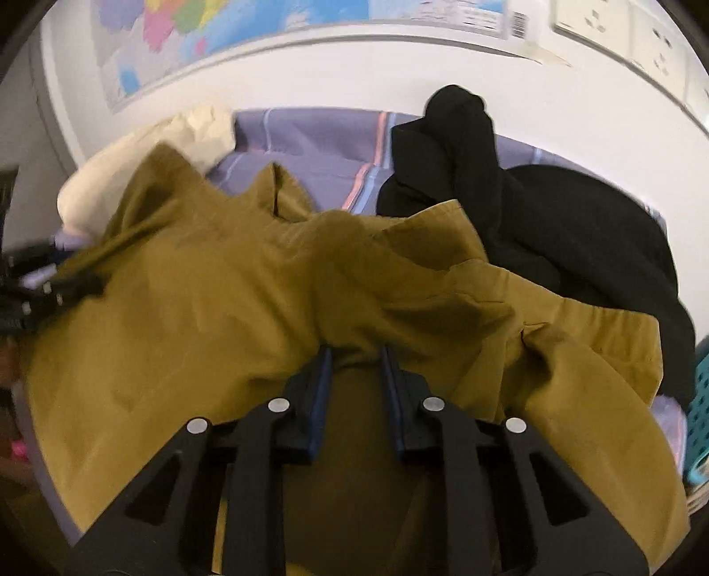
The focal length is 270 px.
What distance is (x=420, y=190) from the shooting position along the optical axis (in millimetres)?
189

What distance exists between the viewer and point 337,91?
250 mm

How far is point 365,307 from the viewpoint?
11.1 cm

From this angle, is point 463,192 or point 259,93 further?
point 259,93

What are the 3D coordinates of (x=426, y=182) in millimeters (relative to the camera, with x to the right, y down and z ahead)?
(54, -82, 189)

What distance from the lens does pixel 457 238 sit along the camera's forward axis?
0.14 meters

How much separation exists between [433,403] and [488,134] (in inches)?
8.05

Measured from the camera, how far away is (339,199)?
0.762ft

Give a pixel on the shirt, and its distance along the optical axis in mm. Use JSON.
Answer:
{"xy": [221, 310], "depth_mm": 104}

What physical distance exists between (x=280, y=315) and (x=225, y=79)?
0.39 meters

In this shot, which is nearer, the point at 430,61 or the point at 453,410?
the point at 453,410

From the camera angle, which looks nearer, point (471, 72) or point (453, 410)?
point (453, 410)

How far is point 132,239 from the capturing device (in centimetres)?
14.6

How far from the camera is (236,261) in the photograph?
113mm

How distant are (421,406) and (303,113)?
338 mm

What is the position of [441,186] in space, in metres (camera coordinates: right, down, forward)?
(0.063, -0.076, 0.183)

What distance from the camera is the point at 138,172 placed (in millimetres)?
177

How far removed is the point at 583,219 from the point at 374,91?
0.24 m
